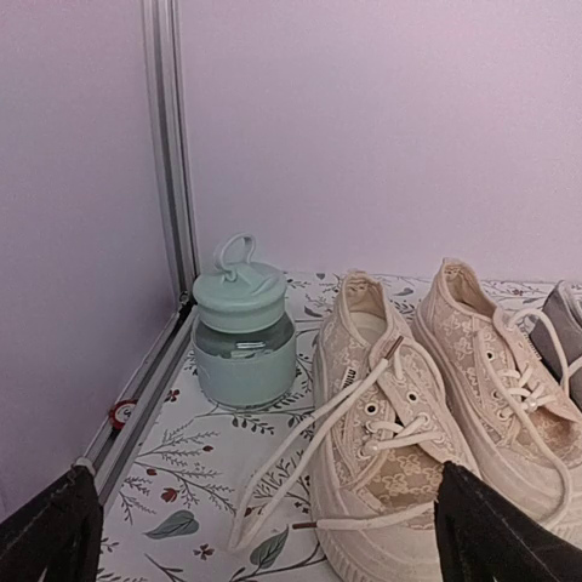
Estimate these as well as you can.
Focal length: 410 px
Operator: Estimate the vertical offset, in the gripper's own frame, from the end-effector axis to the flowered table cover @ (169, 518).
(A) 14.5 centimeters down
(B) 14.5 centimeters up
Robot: (A) 14.5 centimeters down
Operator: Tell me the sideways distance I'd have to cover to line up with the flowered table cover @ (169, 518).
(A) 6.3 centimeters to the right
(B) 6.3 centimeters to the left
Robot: (B) 6.3 centimeters to the left
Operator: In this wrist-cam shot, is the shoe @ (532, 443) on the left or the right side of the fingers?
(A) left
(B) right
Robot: (B) right
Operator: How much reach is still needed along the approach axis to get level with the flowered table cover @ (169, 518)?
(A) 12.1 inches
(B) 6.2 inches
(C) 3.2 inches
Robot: (C) 3.2 inches
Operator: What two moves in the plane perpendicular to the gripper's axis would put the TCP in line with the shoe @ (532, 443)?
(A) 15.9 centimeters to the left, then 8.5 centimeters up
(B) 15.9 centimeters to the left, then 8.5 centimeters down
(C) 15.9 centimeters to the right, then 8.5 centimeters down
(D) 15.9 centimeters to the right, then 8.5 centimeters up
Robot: (C) 15.9 centimeters to the right, then 8.5 centimeters down
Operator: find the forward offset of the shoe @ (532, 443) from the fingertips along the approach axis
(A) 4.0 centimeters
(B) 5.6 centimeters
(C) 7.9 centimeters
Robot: (C) 7.9 centimeters
